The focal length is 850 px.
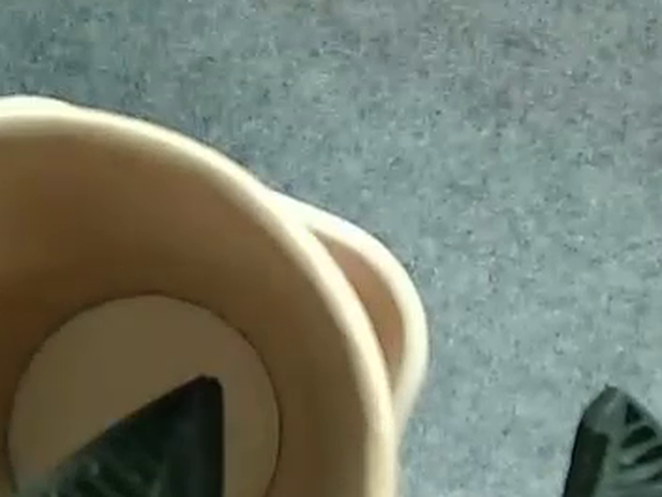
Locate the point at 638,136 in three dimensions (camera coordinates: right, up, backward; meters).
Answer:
(0.091, 0.033, -0.259)

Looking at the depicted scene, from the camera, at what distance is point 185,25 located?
23.9 centimetres

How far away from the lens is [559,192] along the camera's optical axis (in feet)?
0.830

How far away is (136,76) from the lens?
23.6cm

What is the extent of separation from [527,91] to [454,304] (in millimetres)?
68

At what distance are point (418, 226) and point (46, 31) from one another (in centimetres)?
11.9

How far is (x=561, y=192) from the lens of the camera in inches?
9.96

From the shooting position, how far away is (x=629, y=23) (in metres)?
0.268

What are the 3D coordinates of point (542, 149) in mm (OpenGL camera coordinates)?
(62, 29, -253)

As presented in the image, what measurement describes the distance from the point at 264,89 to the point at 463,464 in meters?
0.119

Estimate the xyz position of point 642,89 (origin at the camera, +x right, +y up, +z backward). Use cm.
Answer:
(9.5, 4.9, -26.6)

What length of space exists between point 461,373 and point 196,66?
115 millimetres

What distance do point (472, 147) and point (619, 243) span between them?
5.3cm

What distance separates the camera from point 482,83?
0.830 ft

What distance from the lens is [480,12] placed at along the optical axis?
256mm

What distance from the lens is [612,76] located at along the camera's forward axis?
264 mm

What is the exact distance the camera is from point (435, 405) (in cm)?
24.0

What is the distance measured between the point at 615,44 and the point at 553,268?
74 mm
